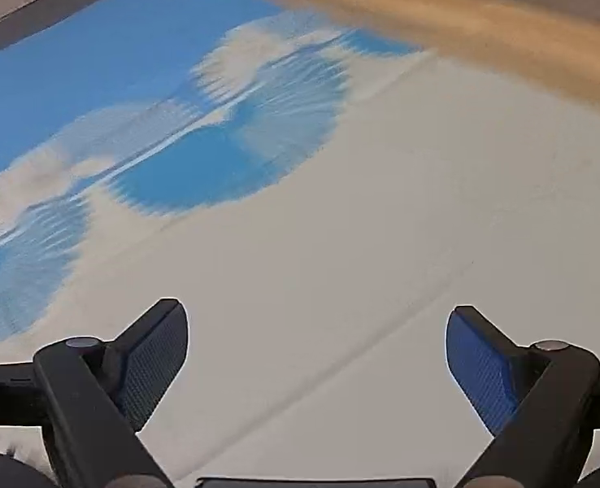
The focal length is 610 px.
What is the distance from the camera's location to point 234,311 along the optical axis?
397mm

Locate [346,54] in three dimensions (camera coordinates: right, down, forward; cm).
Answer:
(4.8, -19.4, 60.8)

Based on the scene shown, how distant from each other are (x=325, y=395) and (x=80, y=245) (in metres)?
0.276

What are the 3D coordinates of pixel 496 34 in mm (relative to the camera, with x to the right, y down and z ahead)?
(174, -182, 497)

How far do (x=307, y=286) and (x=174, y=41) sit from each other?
515 millimetres

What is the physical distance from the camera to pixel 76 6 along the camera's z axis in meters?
1.103

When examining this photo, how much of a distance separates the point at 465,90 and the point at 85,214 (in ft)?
1.168

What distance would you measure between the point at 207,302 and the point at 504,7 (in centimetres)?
38.6

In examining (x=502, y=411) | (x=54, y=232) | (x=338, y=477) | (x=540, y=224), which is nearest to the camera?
(x=502, y=411)

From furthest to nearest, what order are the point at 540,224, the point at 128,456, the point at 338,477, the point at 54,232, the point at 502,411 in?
the point at 54,232, the point at 540,224, the point at 338,477, the point at 502,411, the point at 128,456

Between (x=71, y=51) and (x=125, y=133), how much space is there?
36.9cm

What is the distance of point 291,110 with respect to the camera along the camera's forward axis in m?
0.562

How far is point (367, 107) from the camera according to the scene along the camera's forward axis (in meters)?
0.528

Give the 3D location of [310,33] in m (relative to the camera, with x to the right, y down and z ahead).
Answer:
(0.012, -0.240, 0.670)

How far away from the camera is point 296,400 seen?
1.090 ft

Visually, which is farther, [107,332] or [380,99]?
[380,99]

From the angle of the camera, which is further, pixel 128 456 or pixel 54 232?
pixel 54 232

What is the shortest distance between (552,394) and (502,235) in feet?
1.027

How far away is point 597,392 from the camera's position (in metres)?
0.084

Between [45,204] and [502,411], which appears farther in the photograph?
[45,204]

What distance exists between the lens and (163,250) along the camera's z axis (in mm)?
465

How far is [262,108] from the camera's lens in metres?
0.580

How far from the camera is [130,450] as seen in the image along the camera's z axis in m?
0.068
